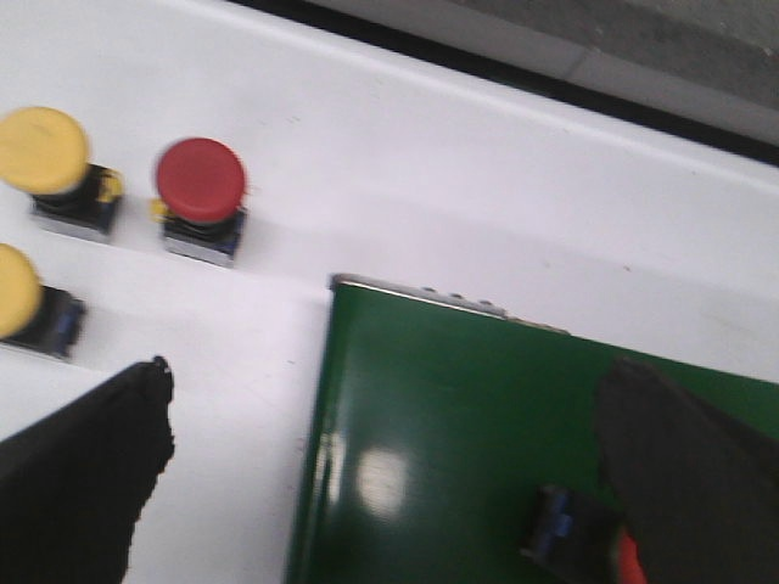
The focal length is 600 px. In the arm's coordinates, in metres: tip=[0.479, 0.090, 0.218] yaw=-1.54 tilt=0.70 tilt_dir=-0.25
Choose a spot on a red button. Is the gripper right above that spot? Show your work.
Red button: at (201, 177)
Where the gripper would land: (286, 449)
Offset right in the image ≈ -0.052 m
Offset up in the image ≈ 0.110 m
Image right, in the arm's axes = (cos(yaw), sin(yaw)) = (cos(-1.54), sin(-1.54)) = (0.031, -1.000)
Image up, in the arm's axes = (-sin(yaw), cos(yaw)) = (1.000, 0.031)
Move = offset right · image right + offset up · image up = -0.052 · (0.031, -1.000) + 0.110 · (1.000, 0.031) = (0.108, 0.055) m
Target = tip + move = (0.479, 0.090) + (0.108, 0.055) = (0.587, 0.145) m
Distance to move = √(0.108² + 0.055²) = 0.121 m
Lined up (within 0.02 m)? 0.121 ≥ 0.02, so no
